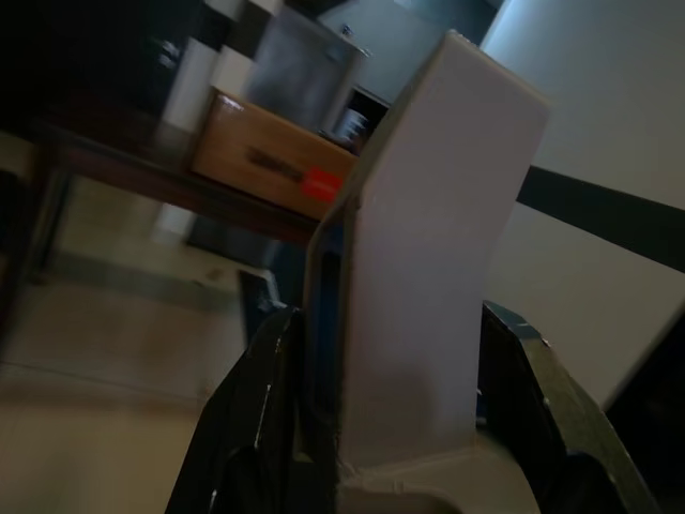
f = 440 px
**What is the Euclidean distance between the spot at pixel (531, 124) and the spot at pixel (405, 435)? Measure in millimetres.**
~62 mm.

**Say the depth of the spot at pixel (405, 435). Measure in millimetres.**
~73 mm.

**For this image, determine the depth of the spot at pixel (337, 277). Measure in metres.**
~0.078 m.

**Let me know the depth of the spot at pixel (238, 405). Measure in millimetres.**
~66 mm.

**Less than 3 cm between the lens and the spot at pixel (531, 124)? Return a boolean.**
False

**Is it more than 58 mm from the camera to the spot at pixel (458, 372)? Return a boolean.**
True

